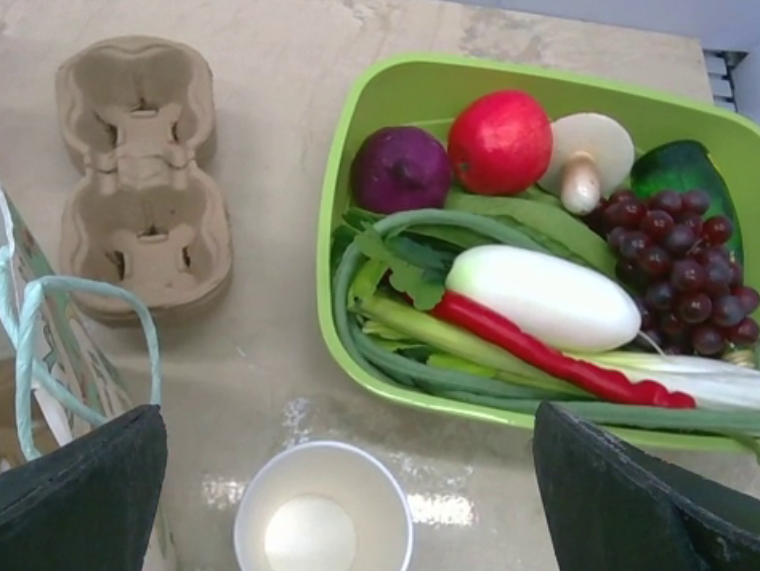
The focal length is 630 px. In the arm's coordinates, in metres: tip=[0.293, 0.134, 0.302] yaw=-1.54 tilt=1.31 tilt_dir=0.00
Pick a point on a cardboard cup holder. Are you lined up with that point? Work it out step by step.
Cardboard cup holder: pixel (146, 230)
Spot straight below the gripper: (308, 553)
Offset right in the picture ≈ -0.121 m
Offset up in the picture ≈ 0.211 m
Picture right, in the arm's axes = (cos(yaw), sin(yaw)) = (cos(-1.54), sin(-1.54)) = (0.031, -1.000)
Picture up, in the arm's axes = (-sin(yaw), cos(yaw)) = (1.000, 0.031)
Move = offset right × picture right + offset up × picture up = -0.121 × (0.031, -1.000) + 0.211 × (1.000, 0.031) = (0.207, 0.128) m
New position = tip + move = (0.293, 0.134) + (0.207, 0.128) = (0.500, 0.262) m
Distance to move = √(0.207² + 0.128²) = 0.243 m
Lined up (within 0.02 m)? 0.243 ≥ 0.02, so no
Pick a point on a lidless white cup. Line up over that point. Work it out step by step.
Lidless white cup: pixel (321, 522)
Spot straight below the gripper: (308, 553)
Offset right in the picture ≈ 0.008 m
Offset up in the picture ≈ 0.020 m
Picture right, in the arm's axes = (cos(yaw), sin(yaw)) = (cos(-1.54), sin(-1.54)) = (0.031, -1.000)
Picture up, in the arm's axes = (-sin(yaw), cos(yaw)) = (1.000, 0.031)
Move = offset right × picture right + offset up × picture up = 0.008 × (0.031, -1.000) + 0.020 × (1.000, 0.031) = (0.020, -0.007) m
New position = tip + move = (0.293, 0.134) + (0.020, -0.007) = (0.313, 0.127) m
Distance to move = √(0.020² + (-0.007)²) = 0.021 m
Lined up to begin with (within 0.02 m)? 0.021 ≥ 0.02, so no
